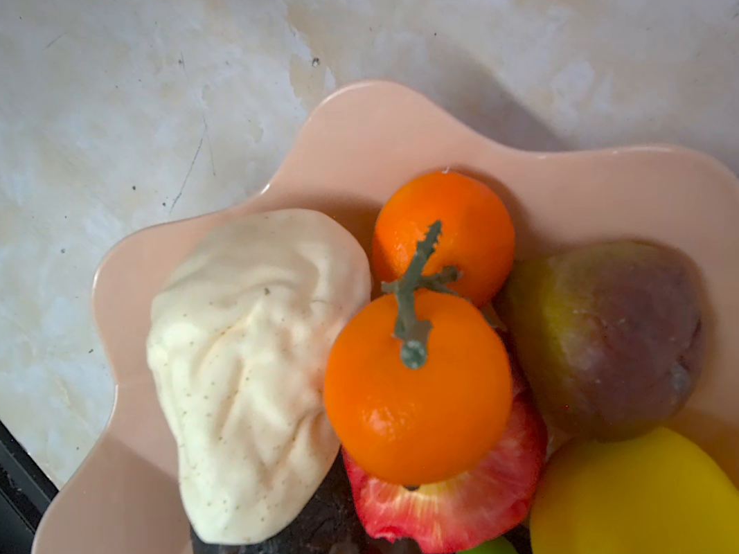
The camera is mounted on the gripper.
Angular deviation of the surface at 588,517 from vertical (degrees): 24
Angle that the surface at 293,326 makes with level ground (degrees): 26
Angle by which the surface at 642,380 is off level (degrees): 17
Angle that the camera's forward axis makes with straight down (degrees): 10
